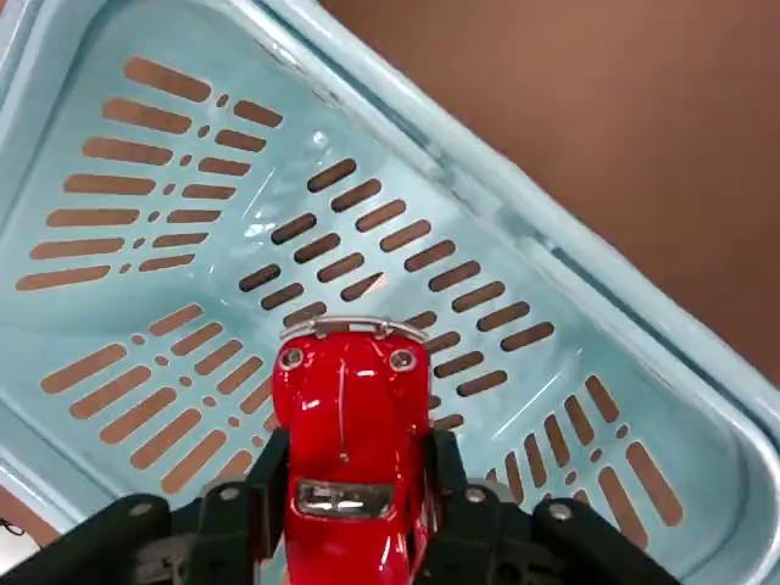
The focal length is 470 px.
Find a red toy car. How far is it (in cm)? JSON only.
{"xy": [350, 377], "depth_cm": 13.1}
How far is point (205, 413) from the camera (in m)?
0.275
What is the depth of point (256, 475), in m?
0.118
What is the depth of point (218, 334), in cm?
33.2
